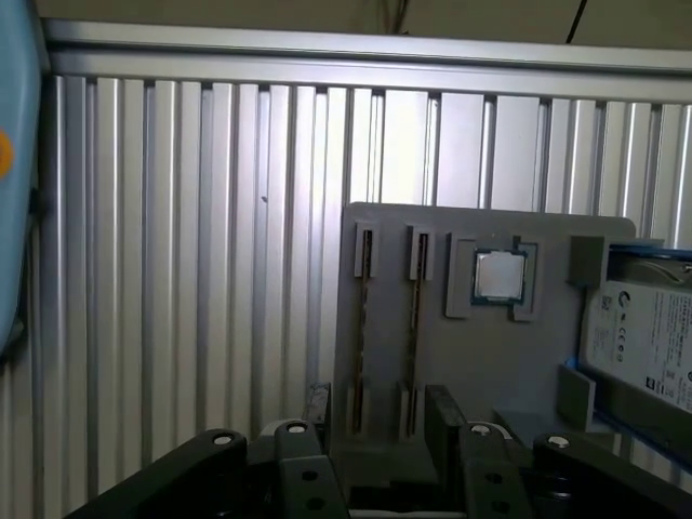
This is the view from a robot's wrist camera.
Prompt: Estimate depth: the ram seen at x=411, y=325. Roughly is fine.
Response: 30 cm or so.

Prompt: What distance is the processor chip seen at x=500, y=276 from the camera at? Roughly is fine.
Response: Approximately 28 cm.

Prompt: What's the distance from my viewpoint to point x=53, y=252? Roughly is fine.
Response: The camera is 30 cm from point x=53, y=252.

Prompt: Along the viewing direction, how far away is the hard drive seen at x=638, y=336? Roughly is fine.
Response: I'd say 24 cm.

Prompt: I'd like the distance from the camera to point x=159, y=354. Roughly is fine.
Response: 31 cm or so.

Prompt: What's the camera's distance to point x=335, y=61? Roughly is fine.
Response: 29 cm, roughly.

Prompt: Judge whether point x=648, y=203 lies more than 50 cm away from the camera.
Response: No

